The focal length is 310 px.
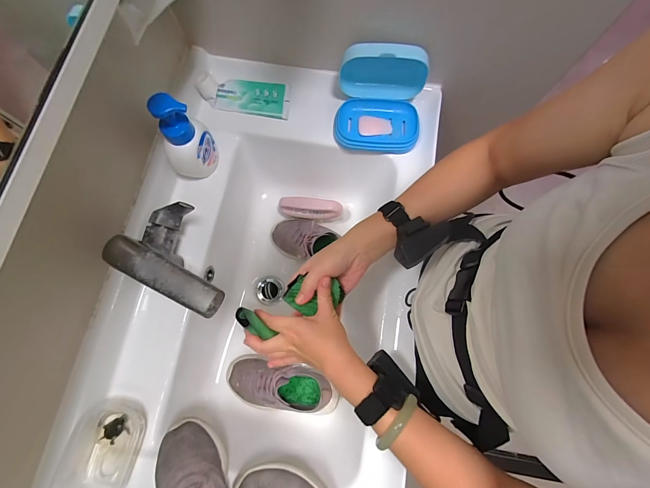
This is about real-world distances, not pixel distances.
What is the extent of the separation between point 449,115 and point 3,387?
2.841 ft

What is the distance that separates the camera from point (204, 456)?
40.8 cm

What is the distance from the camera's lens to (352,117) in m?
0.569

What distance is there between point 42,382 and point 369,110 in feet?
2.157

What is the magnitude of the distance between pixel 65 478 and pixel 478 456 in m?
0.522

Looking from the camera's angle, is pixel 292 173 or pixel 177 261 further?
pixel 292 173

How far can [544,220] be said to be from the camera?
234mm

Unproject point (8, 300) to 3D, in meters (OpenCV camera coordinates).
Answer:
(-0.423, 0.076, 0.409)

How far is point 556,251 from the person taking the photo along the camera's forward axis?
0.216 m

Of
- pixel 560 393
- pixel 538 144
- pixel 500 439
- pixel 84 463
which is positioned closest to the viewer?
pixel 560 393

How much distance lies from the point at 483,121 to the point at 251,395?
722 mm

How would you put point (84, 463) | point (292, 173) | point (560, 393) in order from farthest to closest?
1. point (292, 173)
2. point (84, 463)
3. point (560, 393)

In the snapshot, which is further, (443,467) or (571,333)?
(443,467)

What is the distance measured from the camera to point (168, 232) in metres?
0.464

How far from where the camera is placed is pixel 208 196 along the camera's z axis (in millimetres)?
570

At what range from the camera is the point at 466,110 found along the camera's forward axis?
64.4 centimetres

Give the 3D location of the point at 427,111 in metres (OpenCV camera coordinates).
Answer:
(0.197, -0.255, 0.587)

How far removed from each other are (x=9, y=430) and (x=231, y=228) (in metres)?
0.430

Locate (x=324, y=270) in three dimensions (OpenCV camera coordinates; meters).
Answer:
(-0.001, 0.035, 0.398)

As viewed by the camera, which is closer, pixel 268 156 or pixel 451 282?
pixel 451 282

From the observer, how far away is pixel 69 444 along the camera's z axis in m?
0.415

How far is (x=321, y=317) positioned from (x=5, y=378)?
1.369 ft

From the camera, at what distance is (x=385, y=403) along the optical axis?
323 mm
